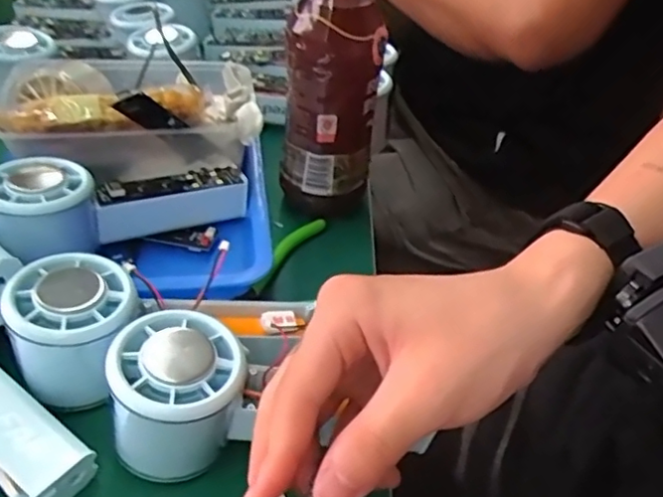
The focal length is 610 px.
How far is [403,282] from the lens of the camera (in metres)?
0.24

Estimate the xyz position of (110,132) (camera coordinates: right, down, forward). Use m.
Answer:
(-0.138, -0.072, 0.378)

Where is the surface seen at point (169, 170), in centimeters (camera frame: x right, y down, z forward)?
(-11.3, -5.5, 42.3)

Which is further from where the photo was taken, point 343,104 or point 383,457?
point 343,104

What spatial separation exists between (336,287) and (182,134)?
203 millimetres

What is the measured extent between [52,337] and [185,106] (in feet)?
0.57

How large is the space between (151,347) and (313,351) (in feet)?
0.26

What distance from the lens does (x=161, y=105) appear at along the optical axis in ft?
1.20

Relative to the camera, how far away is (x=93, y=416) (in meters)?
0.30

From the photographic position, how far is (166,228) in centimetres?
38.8

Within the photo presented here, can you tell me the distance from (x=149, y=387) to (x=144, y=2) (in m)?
0.44

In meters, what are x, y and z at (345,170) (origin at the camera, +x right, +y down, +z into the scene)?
(0.009, -0.053, 0.407)

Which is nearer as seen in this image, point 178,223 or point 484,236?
point 178,223

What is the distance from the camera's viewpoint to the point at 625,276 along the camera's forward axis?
24.9 cm

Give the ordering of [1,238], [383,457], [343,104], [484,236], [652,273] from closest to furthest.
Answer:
[383,457] → [652,273] → [1,238] → [343,104] → [484,236]

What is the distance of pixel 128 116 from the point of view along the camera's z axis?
36.6 cm

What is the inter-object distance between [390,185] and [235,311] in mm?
421

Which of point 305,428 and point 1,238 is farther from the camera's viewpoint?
point 1,238

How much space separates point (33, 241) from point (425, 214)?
48.0cm

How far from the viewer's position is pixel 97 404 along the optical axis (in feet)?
0.99

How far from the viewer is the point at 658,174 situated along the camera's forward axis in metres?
0.30

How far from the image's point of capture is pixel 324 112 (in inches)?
14.87

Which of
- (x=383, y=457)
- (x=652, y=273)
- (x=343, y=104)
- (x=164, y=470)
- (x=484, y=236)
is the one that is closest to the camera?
(x=383, y=457)
